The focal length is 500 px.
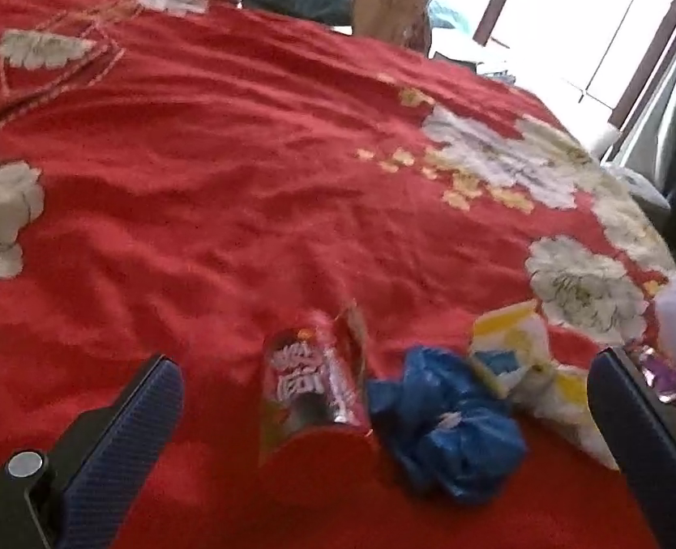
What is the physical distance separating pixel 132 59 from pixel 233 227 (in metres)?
0.212

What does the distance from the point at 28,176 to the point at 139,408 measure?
0.215 meters

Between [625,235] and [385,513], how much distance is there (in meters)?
0.358

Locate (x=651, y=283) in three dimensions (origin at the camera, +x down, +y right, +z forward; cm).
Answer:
(1.3, 25.6, 35.4)

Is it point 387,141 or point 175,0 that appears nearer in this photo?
point 387,141

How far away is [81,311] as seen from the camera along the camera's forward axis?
20.2cm

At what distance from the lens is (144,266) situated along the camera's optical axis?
22.9 centimetres

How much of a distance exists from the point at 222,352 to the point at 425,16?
3.108 feet

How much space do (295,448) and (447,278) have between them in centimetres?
19.2

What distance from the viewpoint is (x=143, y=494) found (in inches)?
6.09

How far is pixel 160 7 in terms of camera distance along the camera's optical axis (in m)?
0.513

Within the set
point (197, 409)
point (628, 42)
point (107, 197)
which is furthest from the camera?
point (628, 42)

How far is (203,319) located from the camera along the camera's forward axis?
217 mm

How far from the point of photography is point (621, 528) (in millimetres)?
192

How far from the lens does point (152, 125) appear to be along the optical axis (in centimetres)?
31.6

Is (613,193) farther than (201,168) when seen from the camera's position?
Yes

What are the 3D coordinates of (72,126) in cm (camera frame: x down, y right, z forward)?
(-9.4, -18.0, 29.1)

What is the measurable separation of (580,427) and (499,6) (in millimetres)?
2392

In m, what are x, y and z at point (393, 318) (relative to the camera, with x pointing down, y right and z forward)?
(0.023, 0.029, 0.260)

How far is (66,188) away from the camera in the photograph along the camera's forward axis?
0.245 metres

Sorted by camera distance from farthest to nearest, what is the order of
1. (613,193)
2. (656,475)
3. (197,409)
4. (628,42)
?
1. (628,42)
2. (613,193)
3. (197,409)
4. (656,475)

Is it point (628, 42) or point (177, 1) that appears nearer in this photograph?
point (177, 1)

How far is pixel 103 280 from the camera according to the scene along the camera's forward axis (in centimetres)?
21.6
